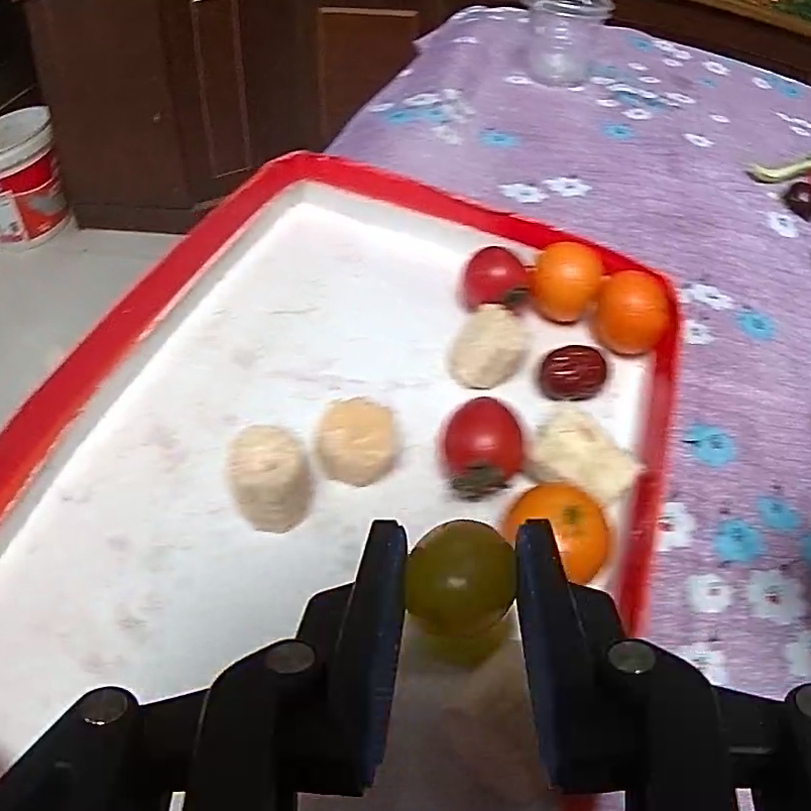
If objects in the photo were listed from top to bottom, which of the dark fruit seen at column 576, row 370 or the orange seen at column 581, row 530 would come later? the orange
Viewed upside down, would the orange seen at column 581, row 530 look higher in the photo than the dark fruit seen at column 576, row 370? yes
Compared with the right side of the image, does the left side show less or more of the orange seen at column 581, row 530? less
